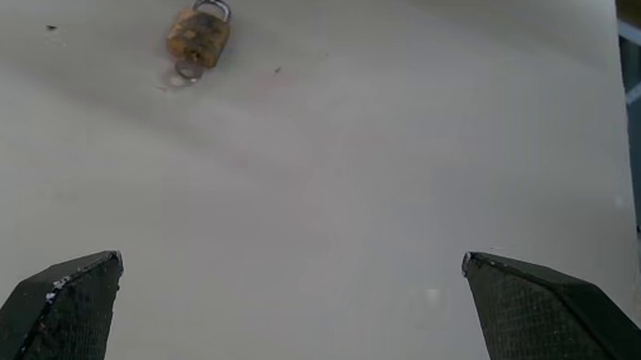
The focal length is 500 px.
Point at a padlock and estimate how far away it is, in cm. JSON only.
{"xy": [197, 37], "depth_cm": 21.4}
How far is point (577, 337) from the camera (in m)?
0.07
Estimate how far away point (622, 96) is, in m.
0.29
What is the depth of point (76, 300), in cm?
7.8
